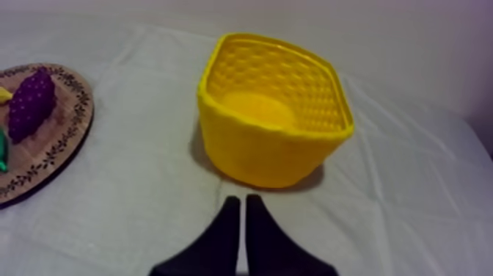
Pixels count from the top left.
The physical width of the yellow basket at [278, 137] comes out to 16.1 centimeters.
